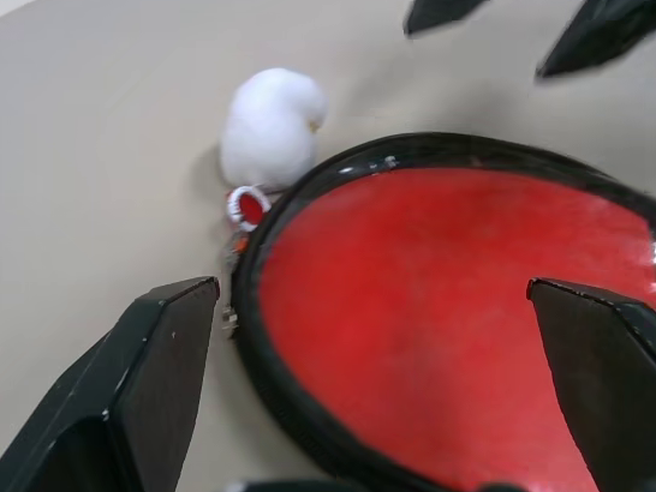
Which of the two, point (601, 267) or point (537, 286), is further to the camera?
point (601, 267)

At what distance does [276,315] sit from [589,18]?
136 millimetres

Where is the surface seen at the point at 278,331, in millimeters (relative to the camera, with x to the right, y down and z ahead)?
(-17, 30, 166)

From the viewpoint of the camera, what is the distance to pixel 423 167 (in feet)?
0.736

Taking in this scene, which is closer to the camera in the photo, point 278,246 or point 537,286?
point 537,286

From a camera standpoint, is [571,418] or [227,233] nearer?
[571,418]

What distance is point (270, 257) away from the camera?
0.189 m

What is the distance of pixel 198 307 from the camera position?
9.1cm

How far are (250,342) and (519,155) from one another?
0.495 ft

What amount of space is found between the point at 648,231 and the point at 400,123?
0.134m

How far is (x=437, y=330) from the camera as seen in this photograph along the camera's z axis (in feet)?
0.546

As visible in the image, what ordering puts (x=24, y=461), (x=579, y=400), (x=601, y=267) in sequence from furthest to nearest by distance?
(x=601, y=267) > (x=579, y=400) > (x=24, y=461)

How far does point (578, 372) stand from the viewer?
82 millimetres

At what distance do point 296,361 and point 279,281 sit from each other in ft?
0.116

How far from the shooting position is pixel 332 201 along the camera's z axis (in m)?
0.211

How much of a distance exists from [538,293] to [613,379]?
0.099 ft

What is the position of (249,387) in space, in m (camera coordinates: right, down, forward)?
(-0.029, 0.052, 0.174)

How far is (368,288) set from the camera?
0.591 ft

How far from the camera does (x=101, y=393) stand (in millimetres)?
60

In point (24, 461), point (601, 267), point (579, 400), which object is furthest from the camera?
point (601, 267)

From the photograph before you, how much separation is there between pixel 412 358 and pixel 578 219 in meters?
0.103

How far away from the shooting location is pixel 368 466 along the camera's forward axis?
133 mm

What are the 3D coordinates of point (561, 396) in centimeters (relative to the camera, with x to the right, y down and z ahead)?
(4.4, 2.8, 8.7)
